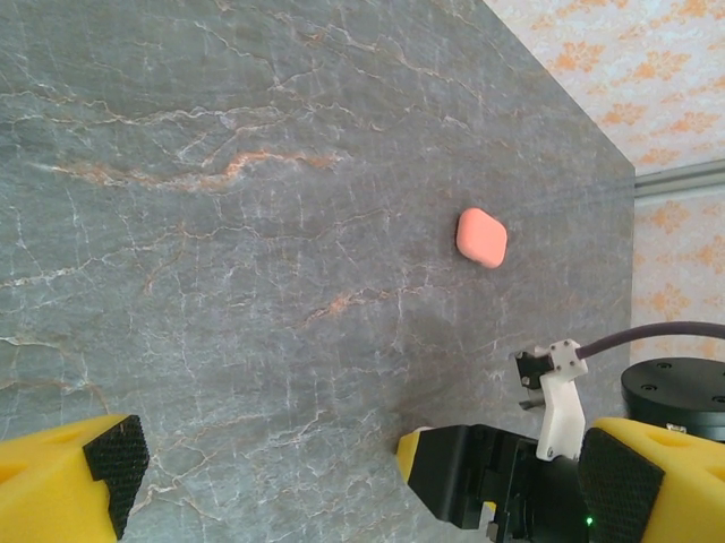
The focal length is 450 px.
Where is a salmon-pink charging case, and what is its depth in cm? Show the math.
Position in the image: (482, 238)
Endpoints: (471, 259), (492, 217)
Span in the image = √((492 - 471)² + (259 - 217)²) = 47 px
Real span ≈ 4.4 cm
Depth = focal length × real span / span in the image = 450 × 4.4 / 47 = 42.1 cm
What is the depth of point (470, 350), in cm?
40.5
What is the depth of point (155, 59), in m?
0.238
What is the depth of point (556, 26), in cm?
47.3
